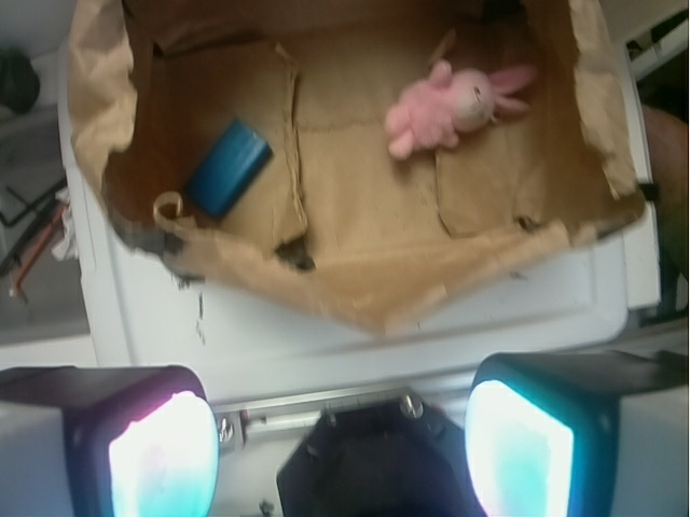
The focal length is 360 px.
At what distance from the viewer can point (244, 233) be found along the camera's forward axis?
0.244 m

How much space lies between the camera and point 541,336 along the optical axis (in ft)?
0.854

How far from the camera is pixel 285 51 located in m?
0.235

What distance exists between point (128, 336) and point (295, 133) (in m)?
0.209

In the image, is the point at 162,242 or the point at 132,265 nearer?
the point at 162,242

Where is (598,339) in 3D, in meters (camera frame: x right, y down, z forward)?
(0.208, 0.059, 0.259)

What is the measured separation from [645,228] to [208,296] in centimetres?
34.7

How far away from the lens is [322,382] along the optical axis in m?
0.275

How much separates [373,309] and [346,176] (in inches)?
5.27

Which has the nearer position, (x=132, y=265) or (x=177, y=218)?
(x=177, y=218)

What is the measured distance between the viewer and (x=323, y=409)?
0.276 metres

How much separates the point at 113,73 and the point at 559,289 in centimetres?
30.4

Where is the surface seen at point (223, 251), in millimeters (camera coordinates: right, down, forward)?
(-39, -4, 133)

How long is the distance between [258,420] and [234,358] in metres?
0.055

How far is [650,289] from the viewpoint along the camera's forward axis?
0.258 meters

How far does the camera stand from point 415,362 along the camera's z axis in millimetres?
268

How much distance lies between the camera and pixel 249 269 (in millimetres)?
134

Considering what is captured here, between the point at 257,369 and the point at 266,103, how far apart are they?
0.197m

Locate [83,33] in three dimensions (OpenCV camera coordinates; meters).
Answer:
(-0.102, -0.096, 0.135)

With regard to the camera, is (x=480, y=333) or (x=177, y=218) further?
(x=480, y=333)

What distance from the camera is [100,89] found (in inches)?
5.41
